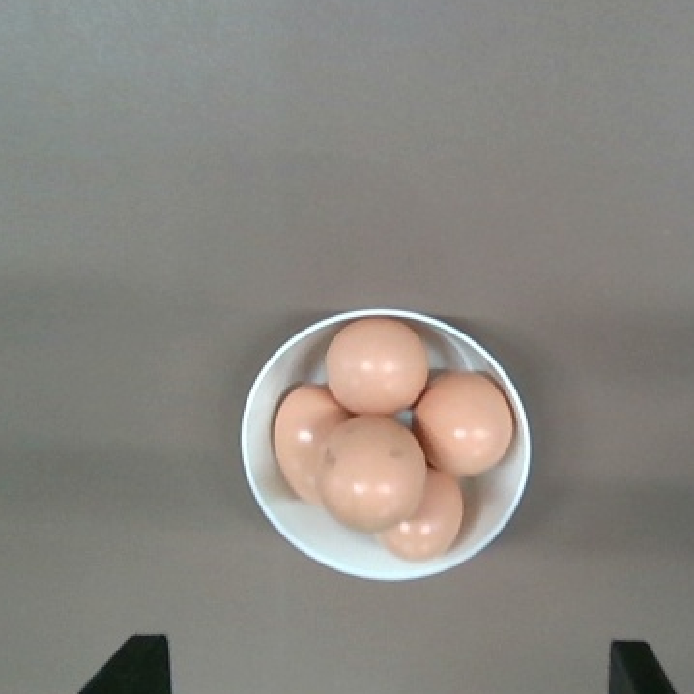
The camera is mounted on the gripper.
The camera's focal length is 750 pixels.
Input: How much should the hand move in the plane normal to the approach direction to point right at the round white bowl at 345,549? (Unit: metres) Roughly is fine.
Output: Left 0.03 m, down 0.03 m.
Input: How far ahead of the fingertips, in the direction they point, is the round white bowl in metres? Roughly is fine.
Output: Approximately 0.17 m.
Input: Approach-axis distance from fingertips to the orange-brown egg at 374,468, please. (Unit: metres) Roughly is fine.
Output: Approximately 0.11 m.
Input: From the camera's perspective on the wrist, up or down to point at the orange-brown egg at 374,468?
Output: Up.
